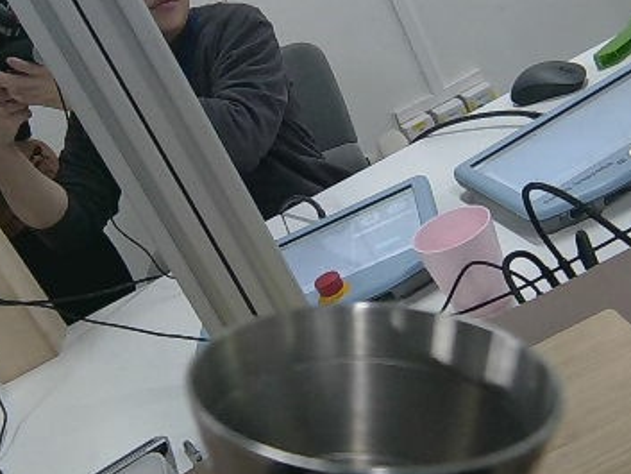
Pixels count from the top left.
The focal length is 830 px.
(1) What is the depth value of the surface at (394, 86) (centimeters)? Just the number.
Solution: 246.8
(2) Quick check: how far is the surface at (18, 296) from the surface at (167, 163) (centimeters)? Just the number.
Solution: 75.9
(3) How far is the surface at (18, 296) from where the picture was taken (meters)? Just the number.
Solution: 1.148
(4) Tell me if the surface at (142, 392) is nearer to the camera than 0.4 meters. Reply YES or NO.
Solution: NO
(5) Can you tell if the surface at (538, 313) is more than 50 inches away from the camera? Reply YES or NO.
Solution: NO
